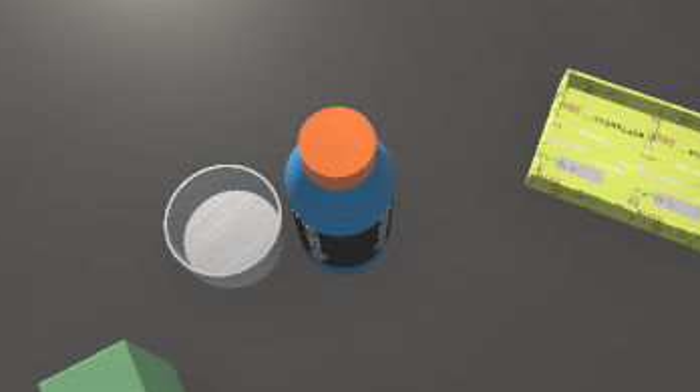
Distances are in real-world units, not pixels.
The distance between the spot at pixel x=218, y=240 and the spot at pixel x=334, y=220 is 10.4 cm.
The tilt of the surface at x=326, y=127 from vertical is 90 deg.
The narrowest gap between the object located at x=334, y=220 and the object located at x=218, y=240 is 0.6 cm.
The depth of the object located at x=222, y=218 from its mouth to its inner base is 2.9 cm.
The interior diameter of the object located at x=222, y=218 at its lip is 5.5 cm.
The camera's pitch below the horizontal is 70 deg.
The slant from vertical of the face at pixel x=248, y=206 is 89 deg.
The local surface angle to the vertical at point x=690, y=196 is 90 deg.
